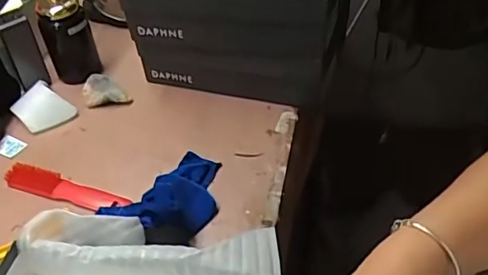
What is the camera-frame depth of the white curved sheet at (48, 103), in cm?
83.8
